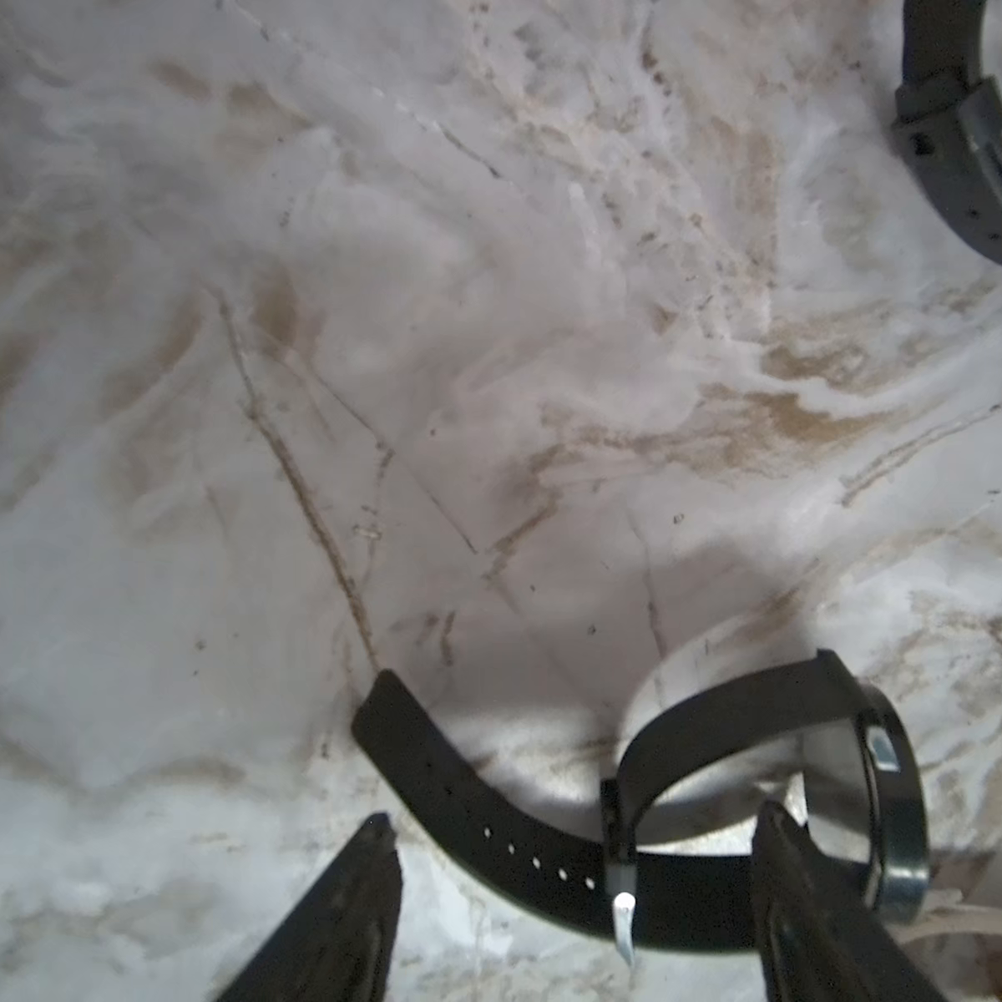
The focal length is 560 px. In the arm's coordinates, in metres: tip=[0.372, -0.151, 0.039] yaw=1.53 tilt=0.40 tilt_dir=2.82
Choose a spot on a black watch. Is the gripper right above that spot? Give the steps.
Black watch: at (508, 823)
Going straight down, the gripper lands at: (549, 757)
Error right in the image ≈ -0.009 m
Error up in the image ≈ -0.011 m
Image right, in the arm's axes = (cos(yaw), sin(yaw)) = (cos(1.53), sin(1.53)) = (0.041, 0.999)
Image up, in the arm's axes = (-sin(yaw), cos(yaw)) = (-0.999, 0.041)
Move = error right × image right + error up × image up = -0.009 × (0.041, 0.999) + (-0.011) × (-0.999, 0.041) = (0.011, -0.009) m
Target = tip + move = (0.372, -0.151) + (0.011, -0.009) = (0.383, -0.160) m
Length of the move = √(0.011² + (-0.009)²) = 0.014 m
Lined up (within 0.02 m)? 0.014 < 0.02, so yes
